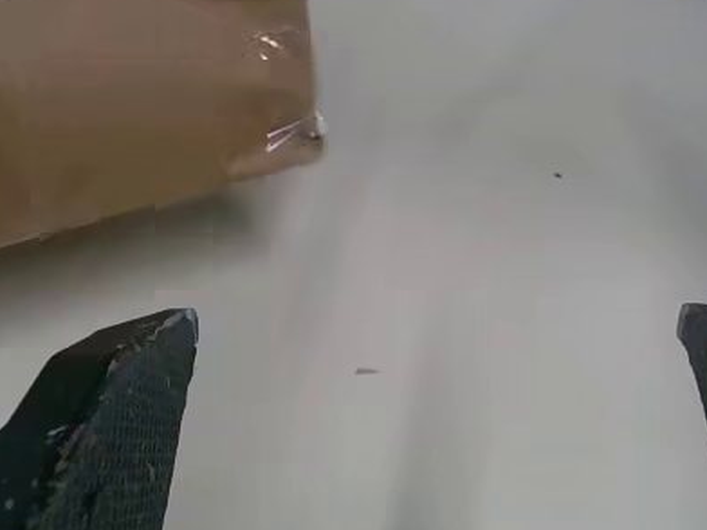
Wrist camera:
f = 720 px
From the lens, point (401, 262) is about 25.5 cm away.
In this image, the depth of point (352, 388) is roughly 20.8 cm.
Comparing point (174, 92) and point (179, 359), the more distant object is point (174, 92).
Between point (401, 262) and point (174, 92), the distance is 10.2 cm.
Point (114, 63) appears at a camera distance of 18.2 cm.
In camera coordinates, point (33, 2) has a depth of 17.3 cm.
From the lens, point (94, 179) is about 18.9 cm away.
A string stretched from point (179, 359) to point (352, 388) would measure 11.5 cm.
